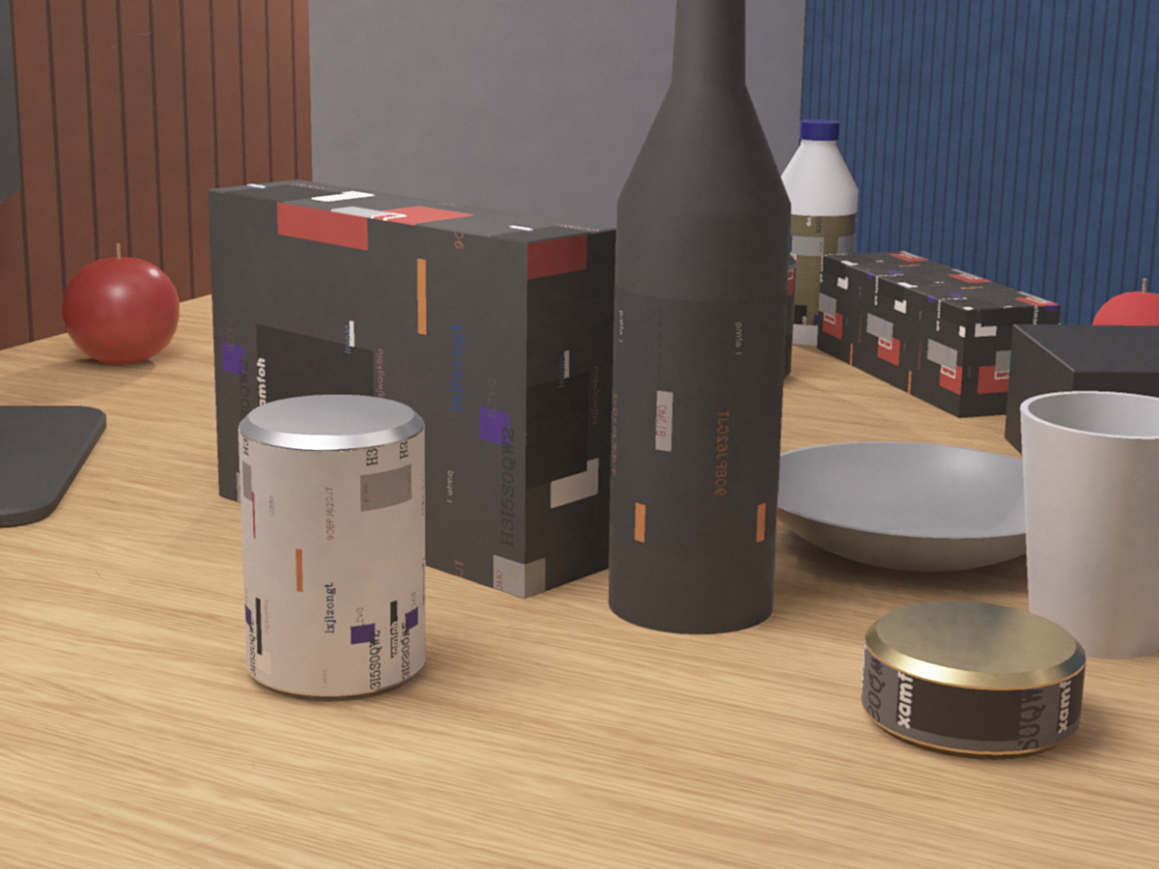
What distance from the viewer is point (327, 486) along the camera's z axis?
0.708 metres

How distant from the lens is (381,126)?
423.2 centimetres

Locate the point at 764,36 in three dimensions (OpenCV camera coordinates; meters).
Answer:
(0.476, -1.025, 4.734)

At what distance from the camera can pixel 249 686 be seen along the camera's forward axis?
2.457 feet

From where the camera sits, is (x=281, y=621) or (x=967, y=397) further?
(x=967, y=397)

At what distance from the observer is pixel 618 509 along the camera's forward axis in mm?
821

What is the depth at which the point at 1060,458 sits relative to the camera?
773 mm

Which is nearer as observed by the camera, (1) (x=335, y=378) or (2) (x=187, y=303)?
(1) (x=335, y=378)

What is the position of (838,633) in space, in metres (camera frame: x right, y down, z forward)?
(0.115, 0.089, 0.817)

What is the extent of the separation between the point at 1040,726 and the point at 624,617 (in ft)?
0.681

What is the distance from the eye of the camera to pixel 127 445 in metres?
1.095

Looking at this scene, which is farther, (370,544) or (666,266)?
(666,266)

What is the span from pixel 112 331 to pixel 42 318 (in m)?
0.136

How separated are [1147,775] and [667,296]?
27.0 cm

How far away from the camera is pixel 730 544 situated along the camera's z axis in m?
0.805

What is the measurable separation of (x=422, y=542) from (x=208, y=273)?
33.58 inches

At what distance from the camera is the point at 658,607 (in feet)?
2.670
